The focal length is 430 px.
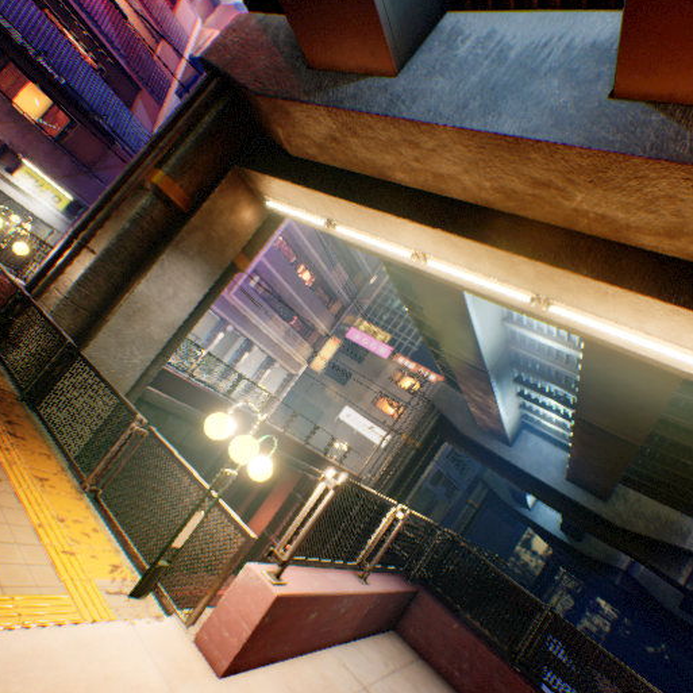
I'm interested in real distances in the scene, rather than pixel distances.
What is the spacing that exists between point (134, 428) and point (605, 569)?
50.8 m

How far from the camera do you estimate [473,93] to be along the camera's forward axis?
6.28 metres

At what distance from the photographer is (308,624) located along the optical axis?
4.95 m

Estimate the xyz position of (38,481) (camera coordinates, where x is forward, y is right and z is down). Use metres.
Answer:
(5.12, -3.65, 1.63)

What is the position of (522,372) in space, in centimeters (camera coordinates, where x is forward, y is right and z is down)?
(1761, 728, 113)

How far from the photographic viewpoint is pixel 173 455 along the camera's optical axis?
542cm

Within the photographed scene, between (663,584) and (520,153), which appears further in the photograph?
(663,584)

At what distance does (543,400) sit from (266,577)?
18587mm

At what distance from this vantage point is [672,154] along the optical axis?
4588mm

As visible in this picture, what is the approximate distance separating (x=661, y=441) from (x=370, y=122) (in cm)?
1602

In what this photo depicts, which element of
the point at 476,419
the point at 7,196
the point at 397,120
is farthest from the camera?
the point at 476,419

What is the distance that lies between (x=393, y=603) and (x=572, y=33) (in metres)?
9.12

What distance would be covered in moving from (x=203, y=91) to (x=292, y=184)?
357 centimetres

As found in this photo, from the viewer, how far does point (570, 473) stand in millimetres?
21239

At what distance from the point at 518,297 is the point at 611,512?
1991 cm

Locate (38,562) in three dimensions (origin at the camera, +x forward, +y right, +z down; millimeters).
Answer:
(3894, -2820, 1999)

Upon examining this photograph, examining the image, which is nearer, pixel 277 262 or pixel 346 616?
pixel 346 616

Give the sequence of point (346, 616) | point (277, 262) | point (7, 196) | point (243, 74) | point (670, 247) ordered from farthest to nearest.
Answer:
point (277, 262)
point (7, 196)
point (243, 74)
point (346, 616)
point (670, 247)

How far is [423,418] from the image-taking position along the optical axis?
2817 cm

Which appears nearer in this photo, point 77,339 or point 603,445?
point 77,339

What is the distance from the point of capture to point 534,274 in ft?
21.6

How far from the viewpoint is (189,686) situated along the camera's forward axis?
11.8 feet

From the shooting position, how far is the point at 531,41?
629 cm
